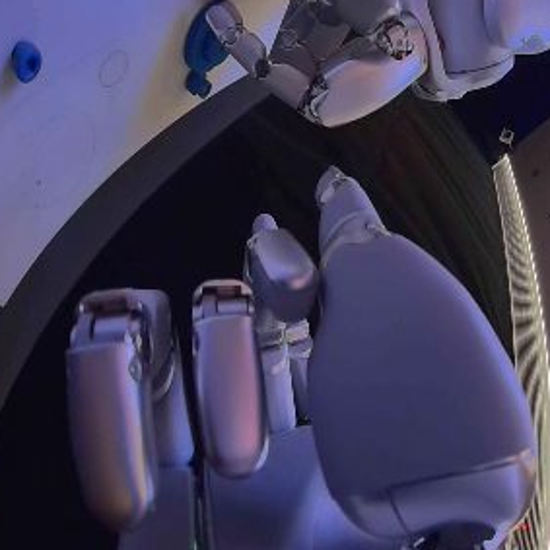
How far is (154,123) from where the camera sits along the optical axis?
23.2 centimetres

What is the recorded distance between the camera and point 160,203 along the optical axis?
1.128ft

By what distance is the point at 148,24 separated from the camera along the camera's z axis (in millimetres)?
147

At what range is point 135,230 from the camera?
1.040ft

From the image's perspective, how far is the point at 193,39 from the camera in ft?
0.613

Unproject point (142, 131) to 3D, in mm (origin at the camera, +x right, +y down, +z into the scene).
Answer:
(-130, -106, 224)

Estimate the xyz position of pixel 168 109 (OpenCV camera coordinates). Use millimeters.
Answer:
(-112, -129, 237)

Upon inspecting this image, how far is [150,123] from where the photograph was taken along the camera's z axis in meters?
0.226

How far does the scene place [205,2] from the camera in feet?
0.570

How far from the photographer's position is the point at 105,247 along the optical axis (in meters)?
0.289

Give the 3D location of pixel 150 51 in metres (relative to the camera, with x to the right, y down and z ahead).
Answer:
(-0.103, -0.134, 0.167)

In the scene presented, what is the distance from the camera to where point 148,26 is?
14.8 cm
